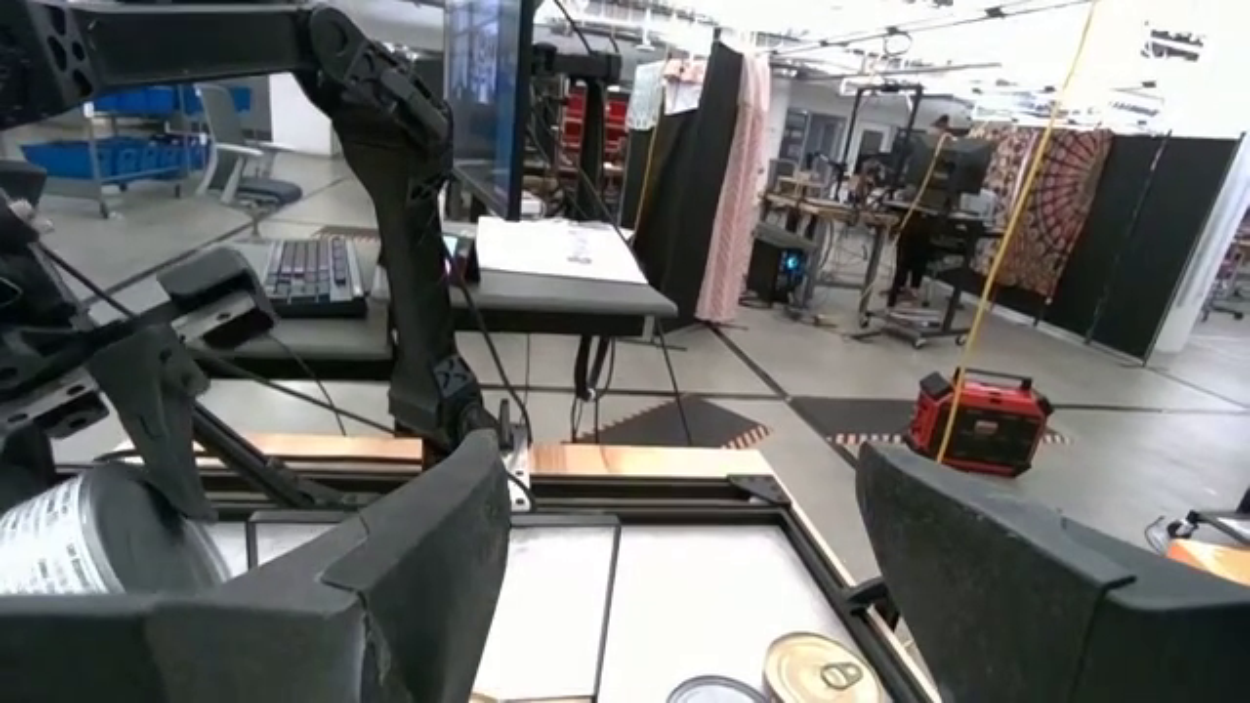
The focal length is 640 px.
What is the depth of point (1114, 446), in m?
3.27
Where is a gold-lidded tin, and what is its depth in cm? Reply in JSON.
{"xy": [817, 672], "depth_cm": 46.8}
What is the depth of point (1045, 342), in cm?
513.8
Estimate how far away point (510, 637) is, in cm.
51.5
